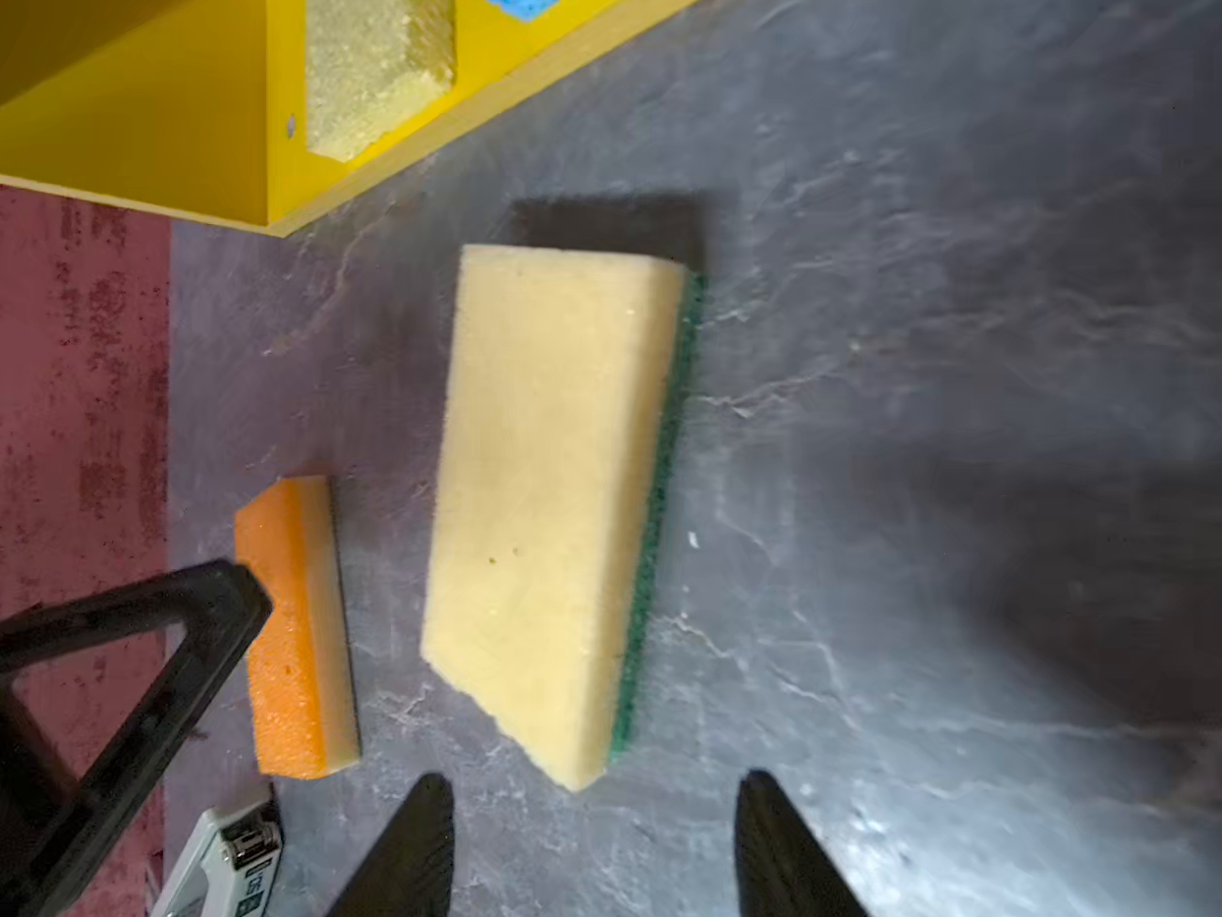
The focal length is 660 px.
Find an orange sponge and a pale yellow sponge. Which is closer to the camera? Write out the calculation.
Orange sponge: pixel (284, 527), depth ≈ 28.6 cm
Pale yellow sponge: pixel (566, 330), depth ≈ 15.4 cm
Compare the depths: 15.4 < 28.6
Closer: pale yellow sponge
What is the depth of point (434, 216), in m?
0.234
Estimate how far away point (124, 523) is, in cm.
55.3
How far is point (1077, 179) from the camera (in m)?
0.102
